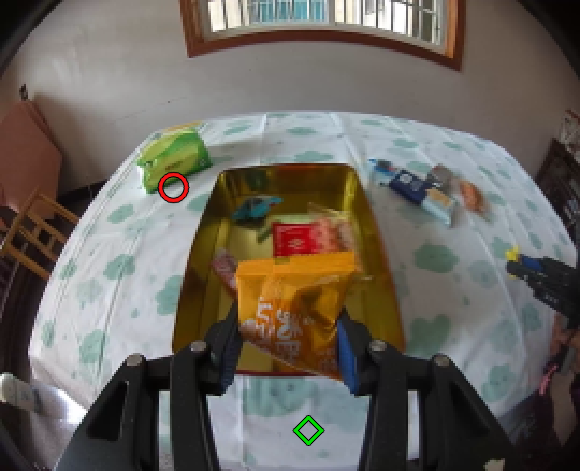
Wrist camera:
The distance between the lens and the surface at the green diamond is 14 cm.
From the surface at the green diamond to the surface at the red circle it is 40 cm.
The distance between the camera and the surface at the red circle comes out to 35 cm.
